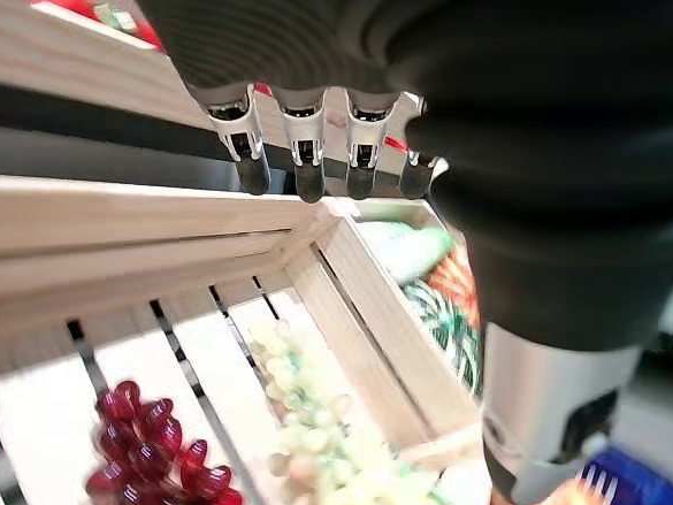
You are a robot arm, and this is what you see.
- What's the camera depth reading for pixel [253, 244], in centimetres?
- ~40.7 centimeters
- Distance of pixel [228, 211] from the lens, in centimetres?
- ~31.3 centimeters
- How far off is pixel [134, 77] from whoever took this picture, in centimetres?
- ~24.2 centimeters
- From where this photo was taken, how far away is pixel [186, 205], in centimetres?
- ~27.3 centimeters
